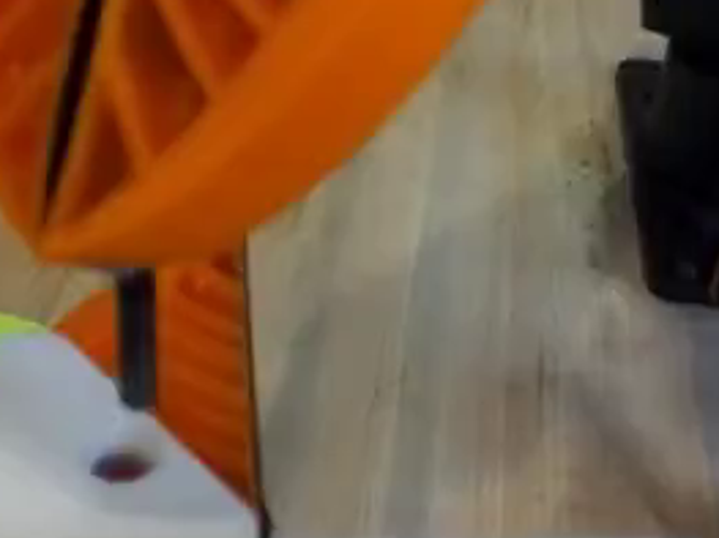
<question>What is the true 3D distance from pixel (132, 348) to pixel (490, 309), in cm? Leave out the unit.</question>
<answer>33.2</answer>
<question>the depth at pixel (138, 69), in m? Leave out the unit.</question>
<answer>0.112</answer>
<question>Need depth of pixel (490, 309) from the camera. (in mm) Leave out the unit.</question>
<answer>426</answer>
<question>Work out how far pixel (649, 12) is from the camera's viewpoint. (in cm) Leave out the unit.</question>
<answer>43.6</answer>
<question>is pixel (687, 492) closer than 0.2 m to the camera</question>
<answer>no</answer>
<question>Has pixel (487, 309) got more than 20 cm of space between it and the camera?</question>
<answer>yes</answer>
